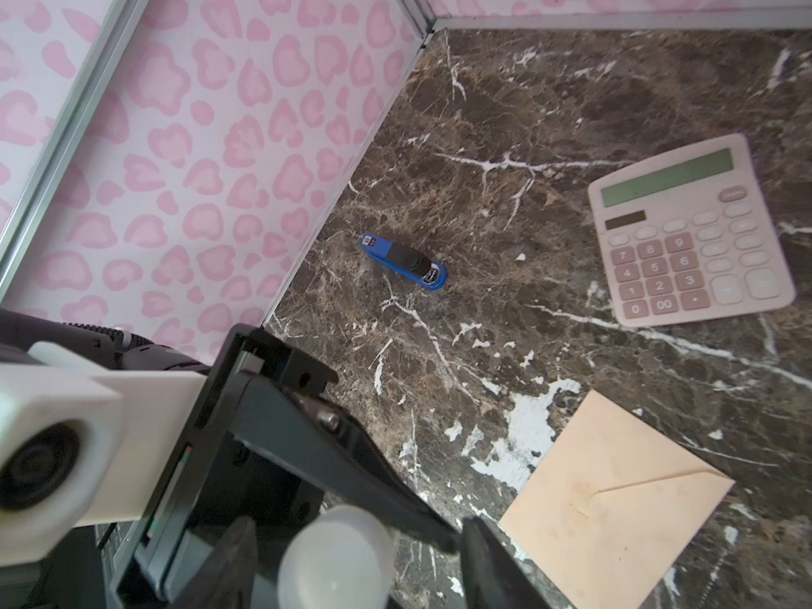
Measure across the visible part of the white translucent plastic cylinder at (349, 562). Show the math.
Actual size ~ 2.9 cm
Opposite edges: (280, 562), (394, 562)
Apparent size = 394 - 280 = 114 px
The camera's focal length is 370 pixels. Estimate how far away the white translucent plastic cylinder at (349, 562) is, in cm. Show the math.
Depth = focal length * actual size / apparent size = 370 * 2.9 / 114 = 9.4 cm
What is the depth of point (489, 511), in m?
0.392
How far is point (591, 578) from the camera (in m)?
0.325
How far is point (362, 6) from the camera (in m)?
0.655
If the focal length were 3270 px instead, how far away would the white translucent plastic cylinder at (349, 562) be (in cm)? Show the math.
Depth = focal length * actual size / apparent size = 3270 * 2.9 / 114 = 83.2 cm
